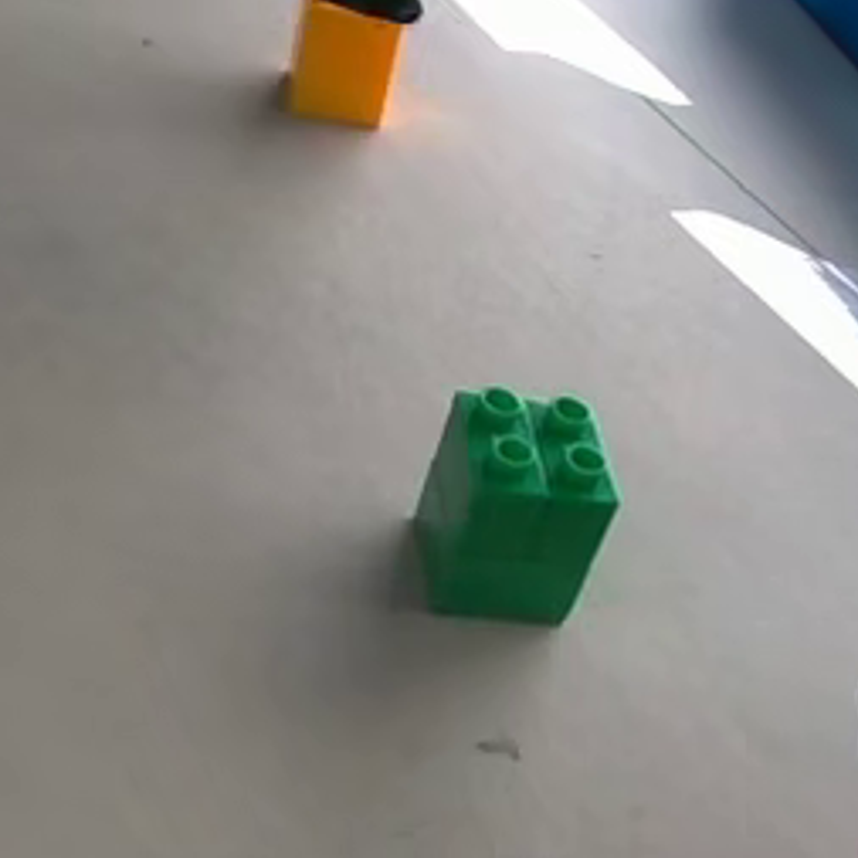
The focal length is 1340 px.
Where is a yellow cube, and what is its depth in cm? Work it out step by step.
Location: (347, 59)
Endpoints: (335, 119), (354, 12)
Size in pixels = √((354 − 335)² + (119 − 12)²) = 109 px
Physical size ≈ 3.4 cm
Depth = focal length × physical size / size in pixels = 1340 × 3.4 / 109 = 41.8 cm
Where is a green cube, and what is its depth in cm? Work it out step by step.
Location: (520, 500)
Endpoints: (501, 617), (532, 402)
Size in pixels = √((532 − 501)² + (617 − 402)²) = 217 px
Physical size ≈ 4.6 cm
Depth = focal length × physical size / size in pixels = 1340 × 4.6 / 217 = 28.4 cm
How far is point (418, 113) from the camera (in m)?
0.452
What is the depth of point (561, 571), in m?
0.281
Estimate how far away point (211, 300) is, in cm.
35.3
